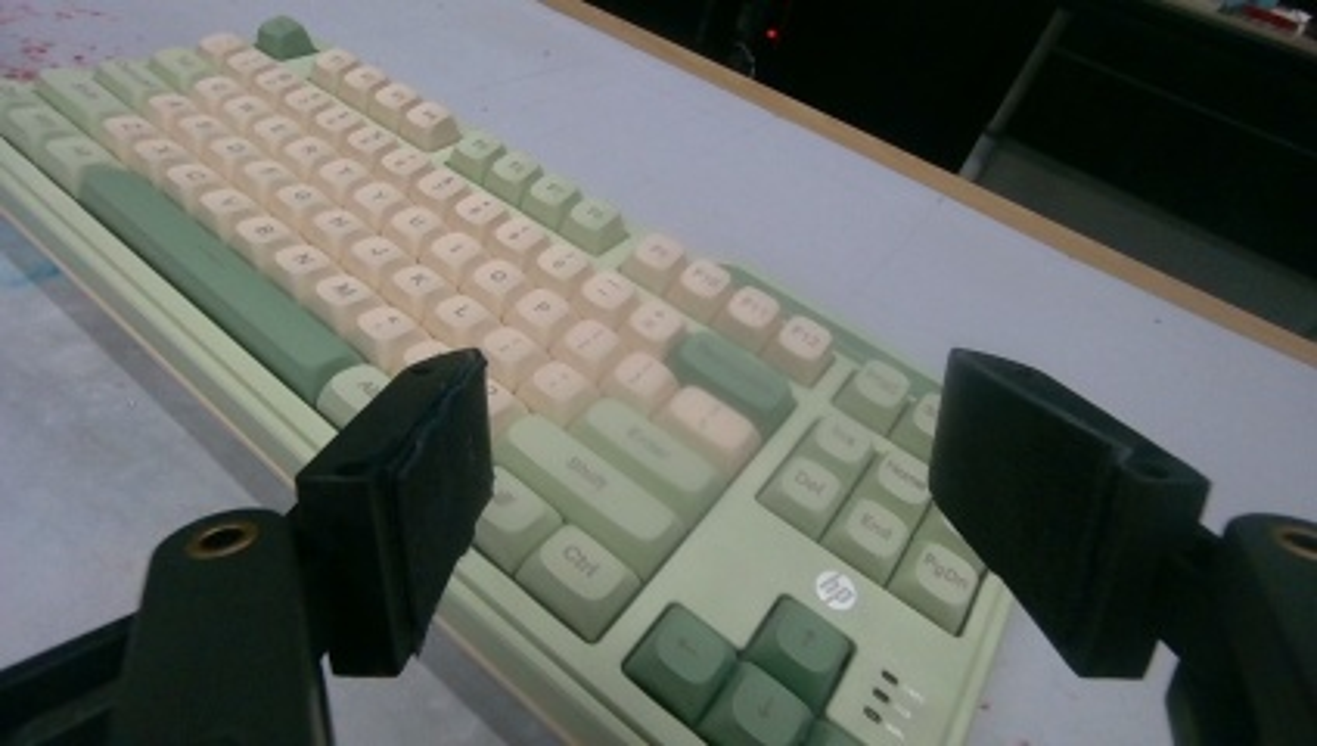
(1) How wide is the Ctrl key at (573,576) from the gripper's point of view in mm?
Solution: 22 millimeters
(2) Which of the Ctrl key at (573,576) or the green spacebar is the shorter distance from the camera?
Solution: the Ctrl key
(3) Need depth of the keyboard from the camera. Answer in mm.
Solution: 157 millimeters
